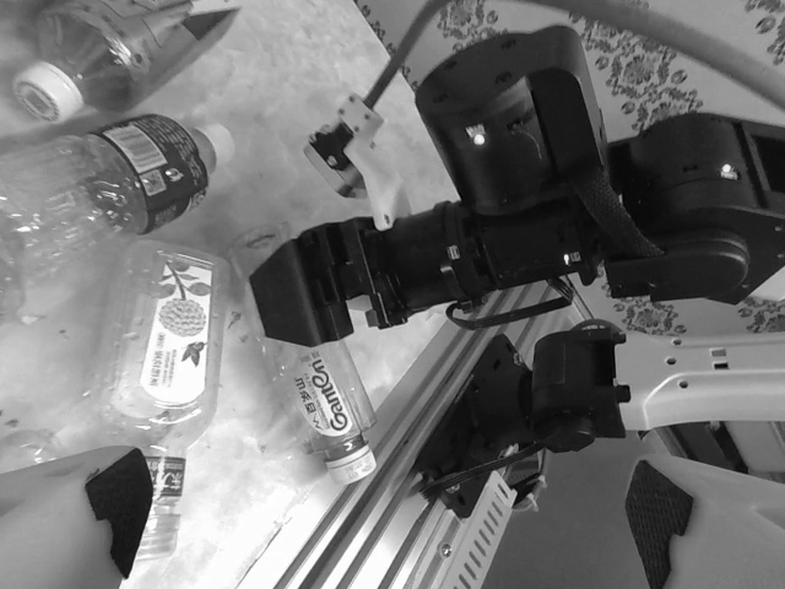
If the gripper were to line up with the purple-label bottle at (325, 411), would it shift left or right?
Left.

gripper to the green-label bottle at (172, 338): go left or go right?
Left.

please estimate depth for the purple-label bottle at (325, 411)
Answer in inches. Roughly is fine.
12 in.

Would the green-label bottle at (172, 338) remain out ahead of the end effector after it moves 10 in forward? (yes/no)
No.

